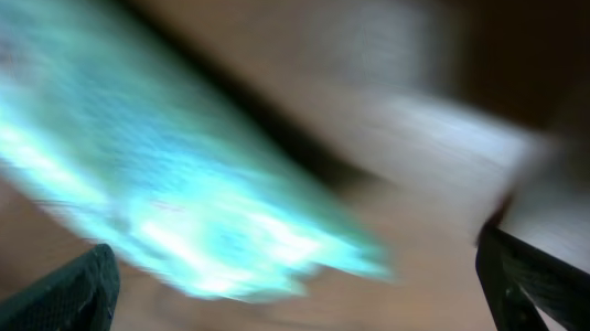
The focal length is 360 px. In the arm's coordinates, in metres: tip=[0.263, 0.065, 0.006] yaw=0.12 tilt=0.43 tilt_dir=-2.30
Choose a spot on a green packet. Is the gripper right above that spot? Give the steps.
Green packet: pixel (228, 235)
Going straight down, the gripper lands at: (296, 243)
Offset right in the picture ~ -0.019 m
Offset up in the picture ~ -0.002 m
Picture right, in the arm's axes = (cos(yaw), sin(yaw)) = (cos(0.12), sin(0.12)) = (0.993, 0.120)
Picture up, in the arm's axes = (-sin(yaw), cos(yaw)) = (-0.120, 0.993)
Move = offset right * picture right + offset up * picture up = -0.019 * (0.993, 0.120) + (-0.002) * (-0.120, 0.993) = (-0.019, -0.004) m
New position = tip + move = (0.263, 0.065) + (-0.019, -0.004) = (0.244, 0.061) m
Distance to move = sqrt((-0.019)**2 + (-0.004)**2) = 0.019 m
Lined up (within 0.02 m)? 0.019 < 0.02, so yes
